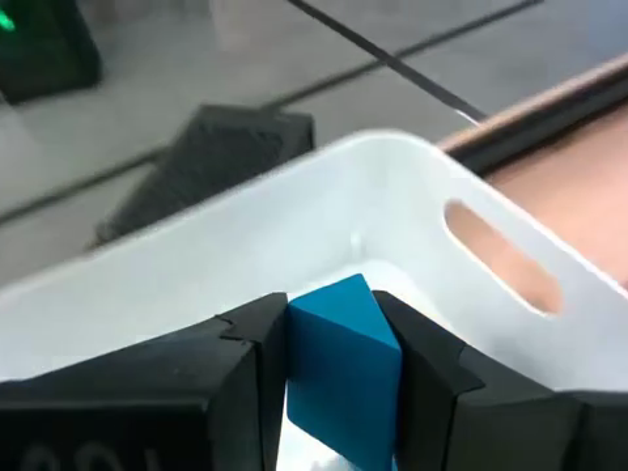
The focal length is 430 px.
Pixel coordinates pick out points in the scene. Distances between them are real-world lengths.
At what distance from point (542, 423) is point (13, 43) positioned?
2656 mm

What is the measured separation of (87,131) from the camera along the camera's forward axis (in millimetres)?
1889

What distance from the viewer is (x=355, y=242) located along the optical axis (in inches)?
8.85

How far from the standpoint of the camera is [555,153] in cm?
29.4

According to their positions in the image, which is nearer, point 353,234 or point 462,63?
point 353,234

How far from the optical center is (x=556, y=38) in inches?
82.00

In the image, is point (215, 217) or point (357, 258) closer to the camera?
point (215, 217)

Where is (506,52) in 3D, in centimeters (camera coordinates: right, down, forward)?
(89.9, -85.4, 204.1)

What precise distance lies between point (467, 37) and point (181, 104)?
4.770 feet

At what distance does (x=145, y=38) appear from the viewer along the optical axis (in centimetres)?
248.9

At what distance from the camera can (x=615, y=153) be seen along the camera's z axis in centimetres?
29.0

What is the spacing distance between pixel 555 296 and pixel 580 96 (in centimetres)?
16.7

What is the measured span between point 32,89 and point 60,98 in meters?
0.209

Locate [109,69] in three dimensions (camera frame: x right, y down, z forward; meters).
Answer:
(-1.132, -0.914, 2.268)

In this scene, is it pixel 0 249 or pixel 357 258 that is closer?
pixel 357 258

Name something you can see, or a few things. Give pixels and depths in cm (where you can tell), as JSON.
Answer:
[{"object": "blue block", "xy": [342, 360], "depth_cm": 8.7}, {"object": "white bin", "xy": [492, 353]}]

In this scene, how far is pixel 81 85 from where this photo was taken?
2184 millimetres

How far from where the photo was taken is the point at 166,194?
0.708m
